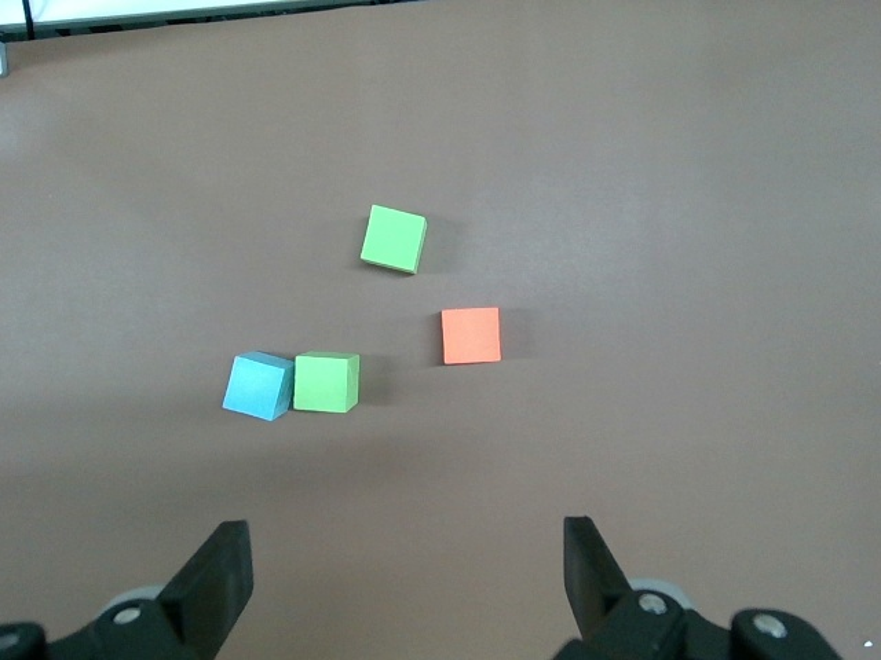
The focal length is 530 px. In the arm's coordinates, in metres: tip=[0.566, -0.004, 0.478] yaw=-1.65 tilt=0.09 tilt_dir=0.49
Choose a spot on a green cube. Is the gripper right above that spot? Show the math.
Green cube: pixel (325, 377)
Spot straight below the gripper: (451, 365)
Gap right in the picture ≈ -0.137 m
Gap up in the picture ≈ -0.006 m
Picture right, in the arm's axes = (cos(yaw), sin(yaw)) = (cos(-1.65), sin(-1.65)) = (-0.079, -0.997)
Picture up, in the arm's axes = (-sin(yaw), cos(yaw)) = (0.997, -0.079)
Move = gap right × picture right + gap up × picture up = -0.137 × (-0.079, -0.997) + (-0.006) × (0.997, -0.079) = (0.005, 0.137) m
Target = tip + move = (0.566, -0.004) + (0.005, 0.137) = (0.571, 0.133) m
Distance to move = √(0.005² + 0.137²) = 0.137 m
Lined up (within 0.02 m)? 0.137 ≥ 0.02, so no
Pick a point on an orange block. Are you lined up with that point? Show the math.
Orange block: pixel (472, 340)
Spot straight below the gripper: (451, 365)
Gap right in the picture ≈ 0.025 m
Gap up in the picture ≈ 0.033 m
Picture right, in the arm's axes = (cos(yaw), sin(yaw)) = (cos(-1.65), sin(-1.65)) = (-0.079, -0.997)
Picture up, in the arm's axes = (-sin(yaw), cos(yaw)) = (0.997, -0.079)
Move = gap right × picture right + gap up × picture up = 0.025 × (-0.079, -0.997) + 0.033 × (0.997, -0.079) = (0.031, -0.028) m
Target = tip + move = (0.566, -0.004) + (0.031, -0.028) = (0.597, -0.032) m
Distance to move = √(0.031² + (-0.028)²) = 0.042 m
Lined up (within 0.02 m)? 0.042 ≥ 0.02, so no
